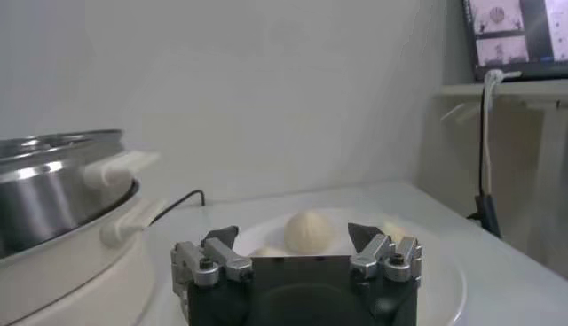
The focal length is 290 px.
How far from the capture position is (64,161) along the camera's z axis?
25.5 centimetres

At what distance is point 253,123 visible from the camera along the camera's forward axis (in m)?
0.678

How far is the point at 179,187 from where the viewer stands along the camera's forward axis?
2.273ft

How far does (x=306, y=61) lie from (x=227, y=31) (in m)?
0.184

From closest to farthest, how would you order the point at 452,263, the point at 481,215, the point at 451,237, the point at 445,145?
the point at 452,263 < the point at 451,237 < the point at 481,215 < the point at 445,145

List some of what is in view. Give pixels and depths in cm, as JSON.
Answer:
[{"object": "baozi", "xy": [308, 232], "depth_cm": 44.6}]

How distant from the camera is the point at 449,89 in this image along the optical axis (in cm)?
62.8

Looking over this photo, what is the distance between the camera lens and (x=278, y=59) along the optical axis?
0.653 m

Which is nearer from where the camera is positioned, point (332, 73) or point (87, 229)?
point (87, 229)

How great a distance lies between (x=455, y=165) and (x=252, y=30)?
60.3 centimetres

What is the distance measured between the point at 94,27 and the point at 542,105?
86.7cm

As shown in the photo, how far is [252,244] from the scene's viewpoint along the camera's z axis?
463mm

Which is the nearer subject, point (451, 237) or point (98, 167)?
point (98, 167)

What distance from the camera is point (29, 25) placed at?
0.578 meters

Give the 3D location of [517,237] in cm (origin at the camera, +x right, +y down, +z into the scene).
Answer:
(60.9, 18.3, 76.0)

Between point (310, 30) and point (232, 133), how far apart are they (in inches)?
11.37

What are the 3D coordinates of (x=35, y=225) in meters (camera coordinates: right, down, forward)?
(-0.203, 0.047, 0.235)

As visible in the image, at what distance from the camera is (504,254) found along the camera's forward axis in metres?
0.397
